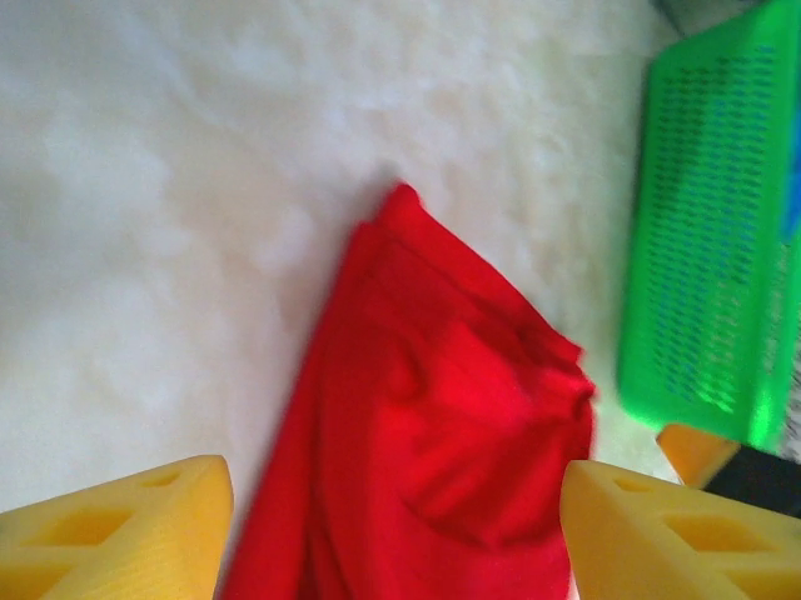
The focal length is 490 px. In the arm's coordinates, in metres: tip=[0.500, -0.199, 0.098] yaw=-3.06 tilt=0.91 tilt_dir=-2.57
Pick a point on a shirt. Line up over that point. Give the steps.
Shirt: at (438, 438)
Spot straight below the gripper: (196, 404)
Gap right in the picture ≈ 0.099 m
Gap up in the picture ≈ -0.032 m
Picture right, in the arm's axes = (cos(yaw), sin(yaw)) = (cos(-3.06), sin(-3.06)) = (-0.997, -0.082)
Picture up, in the arm's axes = (-sin(yaw), cos(yaw)) = (0.082, -0.997)
Move = gap right × picture right + gap up × picture up = 0.099 × (-0.997, -0.082) + (-0.032) × (0.082, -0.997) = (-0.101, 0.024) m
Goal = tip + move = (0.500, -0.199) + (-0.101, 0.024) = (0.399, -0.175) m
Distance to move = √((-0.101)² + 0.024²) = 0.104 m
Lined up before moving (within 0.02 m)? 0.104 ≥ 0.02, so no
